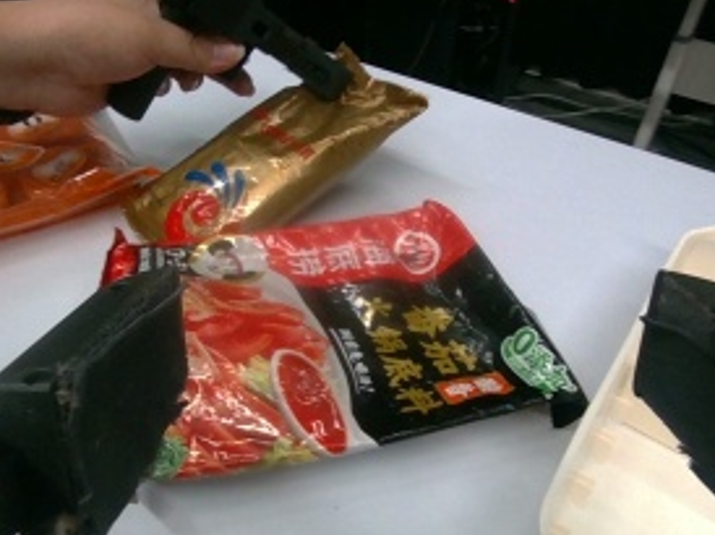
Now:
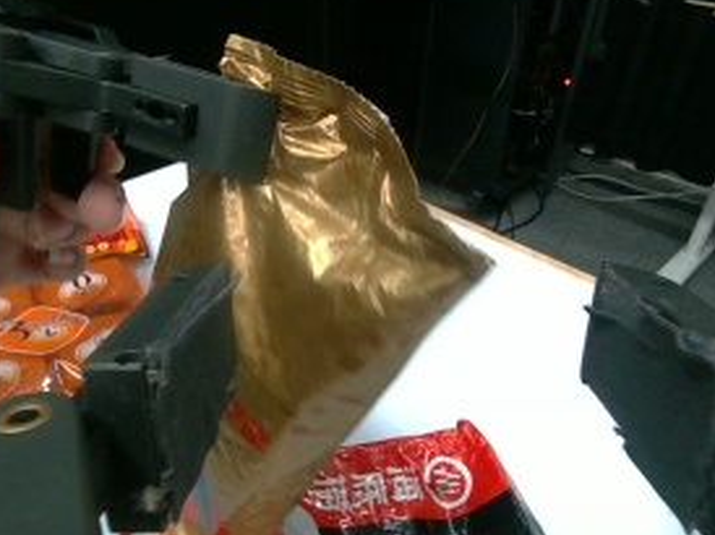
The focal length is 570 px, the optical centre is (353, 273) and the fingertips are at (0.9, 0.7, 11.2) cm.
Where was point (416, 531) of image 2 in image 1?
[389, 288]
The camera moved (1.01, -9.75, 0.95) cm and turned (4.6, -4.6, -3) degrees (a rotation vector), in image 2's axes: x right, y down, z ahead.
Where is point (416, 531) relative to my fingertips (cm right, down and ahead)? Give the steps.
Match in image 1: (389, 288)
Lens distortion: small
With the camera's turn undone = (389, 288) rotated by (-4.6, 4.6, 3) degrees = (434, 337)
Disparity in y = 337 - 531 = -194 px
Pixels from centre = 337 - 273 = 64 px
Depth = (focal length * move down - pixels from centre * move ahead) / disparity = (570 * (-9.75) - 64 * 0.95) / (-194) = (-5557.5 - 60.8) / (-194) = -5618.3 / (-194) = 29.0 cm
Right of the camera = (x - centre x) * depth / focal length = (416 - 353) * 29.0 / 570 = 3.2 cm
Down from the camera = (y - centre y) * depth / focal length = (531 - 273) * 29.0 / 570 = 13.1 cm
From the fingertips = (right, down, depth) - fingertips = (3.2, 13.1, 29.0) - (0.9, 0.7, 11.2) = (2.3, 12.4, 17.8) cm
Between the fingers? no
